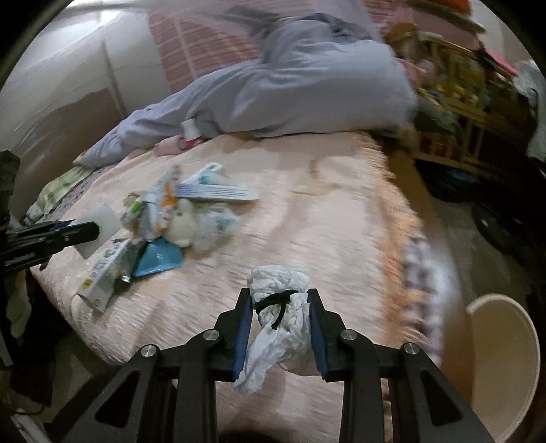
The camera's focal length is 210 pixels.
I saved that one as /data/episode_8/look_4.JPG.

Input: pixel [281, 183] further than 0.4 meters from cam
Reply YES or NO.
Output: NO.
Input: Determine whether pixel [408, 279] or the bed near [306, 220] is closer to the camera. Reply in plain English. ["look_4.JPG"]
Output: Looks like pixel [408, 279].
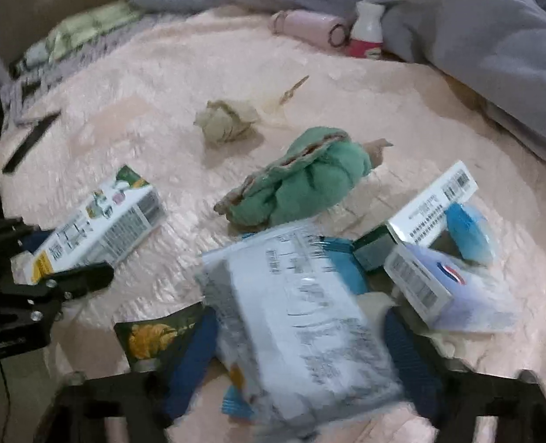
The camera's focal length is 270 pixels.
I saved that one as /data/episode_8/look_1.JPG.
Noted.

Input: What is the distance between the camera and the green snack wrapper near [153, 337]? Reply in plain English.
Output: Roughly 0.135 meters from the viewpoint.
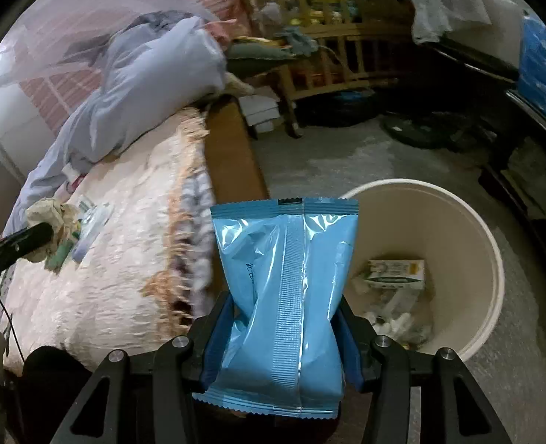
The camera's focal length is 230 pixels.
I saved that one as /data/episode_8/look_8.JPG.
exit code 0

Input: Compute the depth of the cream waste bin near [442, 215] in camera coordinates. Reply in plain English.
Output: Approximately 0.276 meters.
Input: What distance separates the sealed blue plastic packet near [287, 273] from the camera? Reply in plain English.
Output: Maybe 0.102 meters.
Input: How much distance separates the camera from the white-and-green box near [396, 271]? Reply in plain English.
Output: That's 0.374 meters.
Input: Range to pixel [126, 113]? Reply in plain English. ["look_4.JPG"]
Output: Pixel [126, 113] sits about 1.453 meters away.
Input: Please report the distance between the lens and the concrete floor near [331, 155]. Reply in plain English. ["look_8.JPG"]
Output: Its depth is about 0.933 meters.
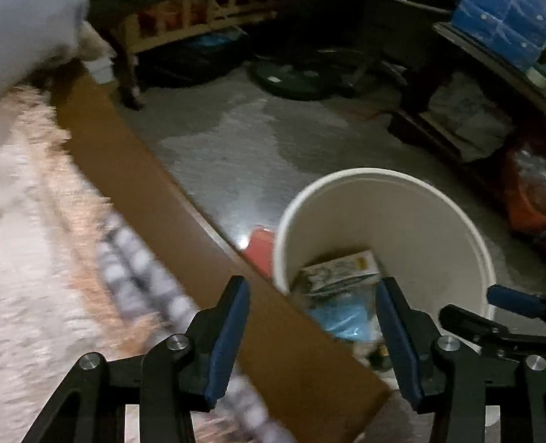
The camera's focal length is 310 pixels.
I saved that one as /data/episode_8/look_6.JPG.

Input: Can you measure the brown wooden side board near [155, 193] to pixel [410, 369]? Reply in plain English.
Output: Around 0.210 meters, point to point.
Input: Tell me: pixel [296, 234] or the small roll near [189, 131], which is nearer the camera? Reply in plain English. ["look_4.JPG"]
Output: That's pixel [296, 234].
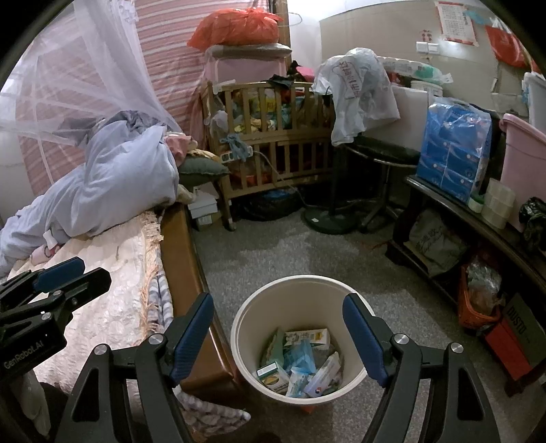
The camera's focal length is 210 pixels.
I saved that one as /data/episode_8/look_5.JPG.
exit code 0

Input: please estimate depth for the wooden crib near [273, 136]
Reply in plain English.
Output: It's roughly 1.027 meters from the lens.
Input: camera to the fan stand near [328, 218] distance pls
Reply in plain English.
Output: 1.216 meters or so.
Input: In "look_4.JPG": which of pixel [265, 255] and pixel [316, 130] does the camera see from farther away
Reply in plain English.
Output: It's pixel [316, 130].
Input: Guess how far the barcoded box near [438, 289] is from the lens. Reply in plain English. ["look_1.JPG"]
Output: Looks like 0.102 meters.
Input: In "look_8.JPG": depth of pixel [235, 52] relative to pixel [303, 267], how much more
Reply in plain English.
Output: That's about 0.295 meters.
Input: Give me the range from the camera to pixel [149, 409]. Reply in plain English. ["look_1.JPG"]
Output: 0.053 meters, roughly.
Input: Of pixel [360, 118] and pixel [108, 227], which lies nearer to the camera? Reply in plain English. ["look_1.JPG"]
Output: Pixel [108, 227], by the look of it.
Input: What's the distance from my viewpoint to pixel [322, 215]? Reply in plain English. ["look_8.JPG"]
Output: Close to 0.123 meters.
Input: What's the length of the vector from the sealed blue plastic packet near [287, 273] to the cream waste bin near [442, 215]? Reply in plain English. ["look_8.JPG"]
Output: approx 0.307 meters
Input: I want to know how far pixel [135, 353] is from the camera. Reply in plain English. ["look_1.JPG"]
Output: Pixel [135, 353] sits about 0.134 meters away.
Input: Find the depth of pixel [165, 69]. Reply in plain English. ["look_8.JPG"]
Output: Estimated at 0.322 meters.
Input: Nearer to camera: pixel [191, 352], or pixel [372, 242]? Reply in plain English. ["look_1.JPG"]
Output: Pixel [191, 352] is closer to the camera.
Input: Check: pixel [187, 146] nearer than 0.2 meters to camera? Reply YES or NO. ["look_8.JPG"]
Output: NO.
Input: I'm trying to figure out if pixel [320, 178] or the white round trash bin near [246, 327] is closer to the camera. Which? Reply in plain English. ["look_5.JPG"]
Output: The white round trash bin near [246, 327].
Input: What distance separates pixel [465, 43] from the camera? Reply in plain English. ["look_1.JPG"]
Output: Depth: 0.203 meters.
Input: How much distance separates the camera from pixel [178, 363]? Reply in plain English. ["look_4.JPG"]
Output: Close to 0.062 meters.
